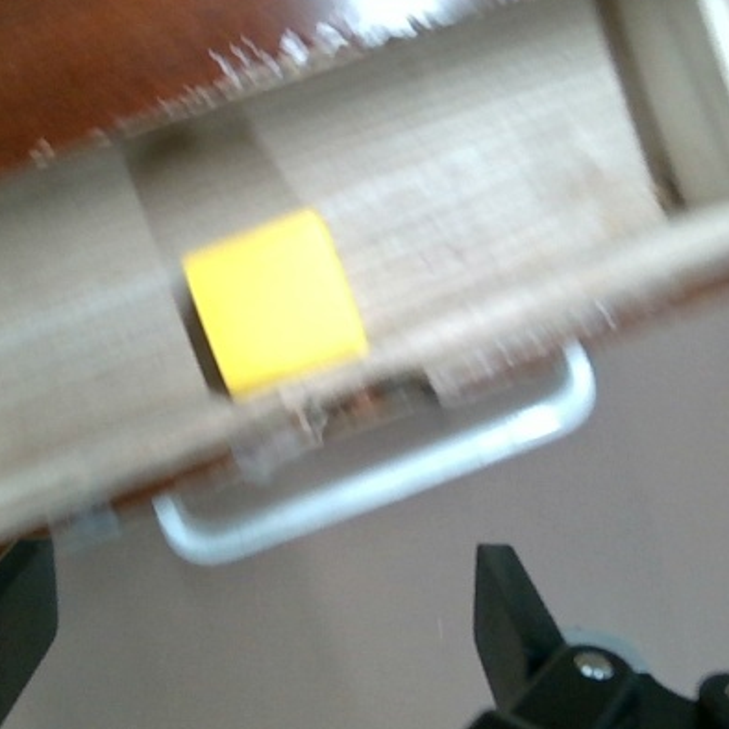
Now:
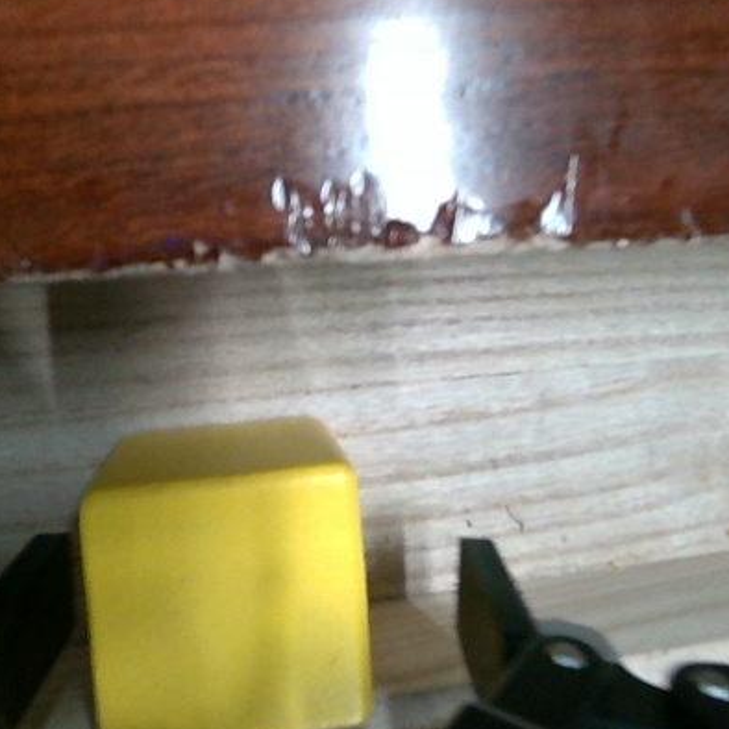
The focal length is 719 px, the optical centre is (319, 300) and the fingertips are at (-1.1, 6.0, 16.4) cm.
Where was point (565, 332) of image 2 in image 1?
[451, 125]
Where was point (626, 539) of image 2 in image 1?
[533, 245]
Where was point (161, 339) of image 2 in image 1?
[206, 197]
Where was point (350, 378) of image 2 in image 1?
[324, 189]
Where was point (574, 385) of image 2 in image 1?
[468, 157]
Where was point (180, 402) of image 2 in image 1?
[228, 231]
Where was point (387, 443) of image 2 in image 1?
[358, 223]
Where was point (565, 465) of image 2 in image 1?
[477, 208]
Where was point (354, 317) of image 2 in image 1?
[314, 152]
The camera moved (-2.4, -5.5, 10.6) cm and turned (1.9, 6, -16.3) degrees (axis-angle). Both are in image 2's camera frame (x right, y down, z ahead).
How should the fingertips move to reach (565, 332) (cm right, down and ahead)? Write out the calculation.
In image 1: (451, 125)
Lens distortion: small
With the camera's turn undone = (451, 125) rotated by (-1.9, -6, 16.3) degrees = (414, 185)
Parallax in x = 414 - 565 = -151 px
Pixels from centre = 414 - 319 = 95 px
Depth = (focal length · move right - pixels from centre · move ahead) / parallax = (719 · (-2.4) - 95 · 10.6) / (-151) = (-1725.6 - 1007) / (-151) = -2732.6 / (-151) = 18.1 cm
Right of the camera = (x - centre x) · depth / focal length = (565 - 319) · 18.1 / 719 = 6.2 cm
Down from the camera = (y - centre y) · depth / focal length = (332 - 300) · 18.1 / 719 = 0.8 cm
Offset = (right, down, depth) - fingertips = (6.2, 0.8, 18.1) - (-1.1, 6.0, 16.4) = (7.3, -5.2, 1.7) cm
Between the fingers? no
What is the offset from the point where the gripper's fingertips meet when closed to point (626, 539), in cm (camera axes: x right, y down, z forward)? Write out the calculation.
In image 1: (533, 245)
Lens distortion: small
With the camera's turn undone = (533, 245) rotated by (-1.9, -6, 16.3) degrees = (457, 320)
Parallax in y = 320 - 539 = -219 px
Pixels from centre = 320 - 300 = 20 px
Depth = (focal length · move down - pixels from centre · move ahead) / parallax = (719 · (-5.5) - 20 · 10.6) / (-219) = (-3954.5 - 212) / (-219) = -4166.5 / (-219) = 19.0 cm
Right of the camera = (x - centre x) · depth / focal length = (626 - 319) · 19.0 / 719 = 8.1 cm
Down from the camera = (y - centre y) · depth / focal length = (539 - 300) · 19.0 / 719 = 6.3 cm
Offset = (right, down, depth) - fingertips = (8.1, 6.3, 19.0) - (-1.1, 6.0, 16.4) = (9.2, 0.3, 2.6) cm
Between the fingers? no
